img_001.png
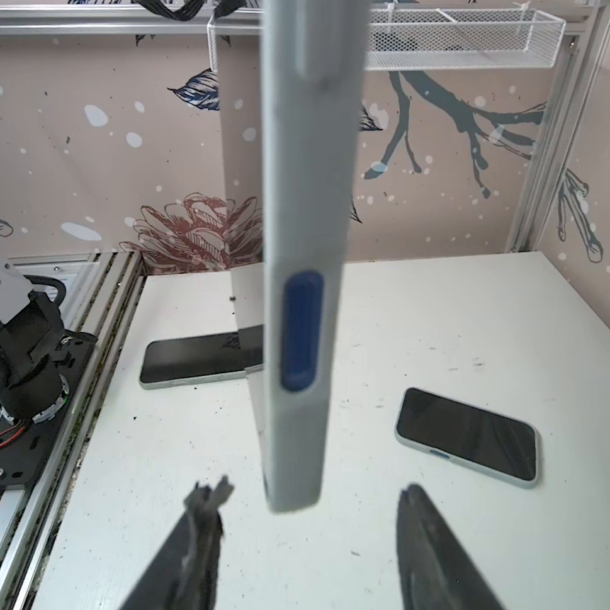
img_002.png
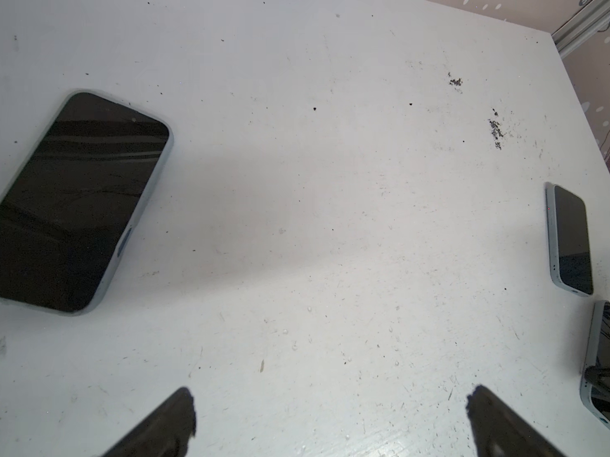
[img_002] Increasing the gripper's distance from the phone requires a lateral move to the right.
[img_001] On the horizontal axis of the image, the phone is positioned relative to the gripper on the right.
